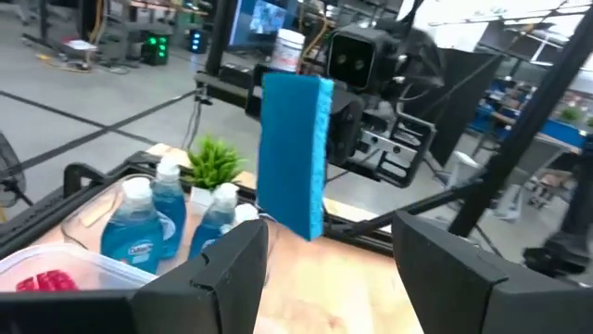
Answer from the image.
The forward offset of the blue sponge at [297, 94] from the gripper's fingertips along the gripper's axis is 8.5 cm.
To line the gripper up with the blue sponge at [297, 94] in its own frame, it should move 1.1 cm left and 3.7 cm up.
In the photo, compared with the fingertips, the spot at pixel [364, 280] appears lower.
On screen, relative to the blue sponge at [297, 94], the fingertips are lower.
